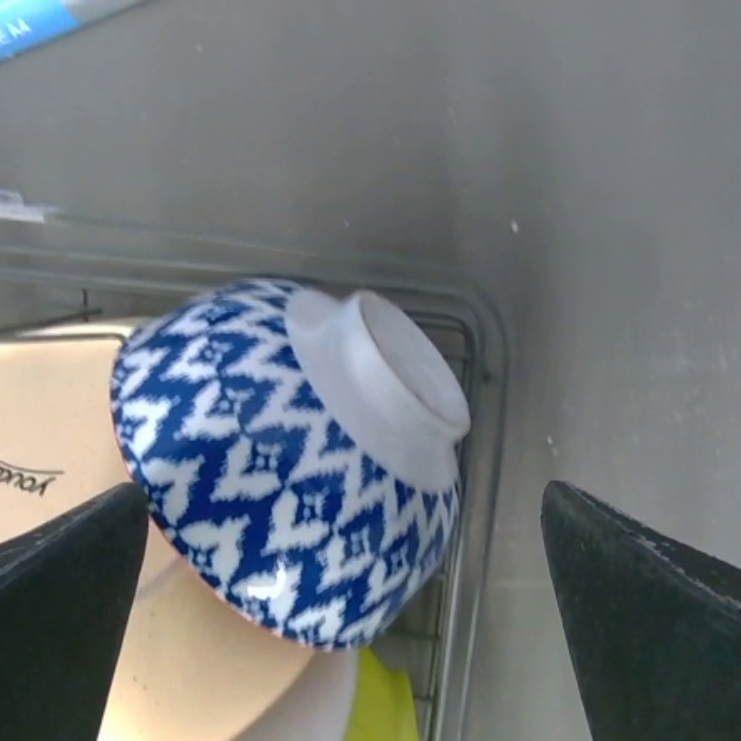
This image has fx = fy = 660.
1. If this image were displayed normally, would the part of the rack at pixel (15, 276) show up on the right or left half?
left
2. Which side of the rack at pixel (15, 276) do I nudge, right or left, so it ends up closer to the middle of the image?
left
